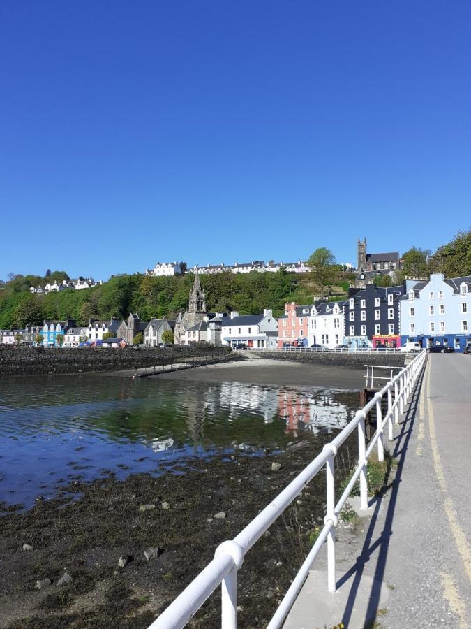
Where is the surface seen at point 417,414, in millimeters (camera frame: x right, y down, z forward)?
(5679, 3100, 14242)

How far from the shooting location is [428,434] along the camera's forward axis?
1123 centimetres

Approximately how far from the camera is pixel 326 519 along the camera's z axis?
4.43m

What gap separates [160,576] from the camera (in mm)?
7070

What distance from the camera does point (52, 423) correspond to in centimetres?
2292

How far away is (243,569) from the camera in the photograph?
6.60m

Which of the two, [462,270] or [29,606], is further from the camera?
[462,270]

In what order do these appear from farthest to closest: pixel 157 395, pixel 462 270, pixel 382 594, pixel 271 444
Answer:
pixel 462 270
pixel 157 395
pixel 271 444
pixel 382 594

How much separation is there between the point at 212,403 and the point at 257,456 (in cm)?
1487

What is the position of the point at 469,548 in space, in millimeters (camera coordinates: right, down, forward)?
(2589, 2585, 5043)

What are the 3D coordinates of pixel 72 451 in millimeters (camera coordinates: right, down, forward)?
(-5971, 4989, 16703)

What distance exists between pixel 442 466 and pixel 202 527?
4.71 m

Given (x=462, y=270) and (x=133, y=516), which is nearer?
(x=133, y=516)

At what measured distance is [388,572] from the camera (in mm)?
4676

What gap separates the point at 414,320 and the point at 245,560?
69.2 metres

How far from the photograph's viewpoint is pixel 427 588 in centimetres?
432

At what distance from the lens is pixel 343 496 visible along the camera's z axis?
5.36 m

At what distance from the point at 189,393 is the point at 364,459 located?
31093 mm

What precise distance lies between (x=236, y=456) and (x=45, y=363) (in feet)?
212

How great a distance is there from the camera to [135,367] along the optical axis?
71.9 metres

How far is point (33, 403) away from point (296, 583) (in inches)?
1247

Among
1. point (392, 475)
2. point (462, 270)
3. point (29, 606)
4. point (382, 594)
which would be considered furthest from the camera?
point (462, 270)

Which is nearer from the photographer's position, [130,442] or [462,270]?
[130,442]
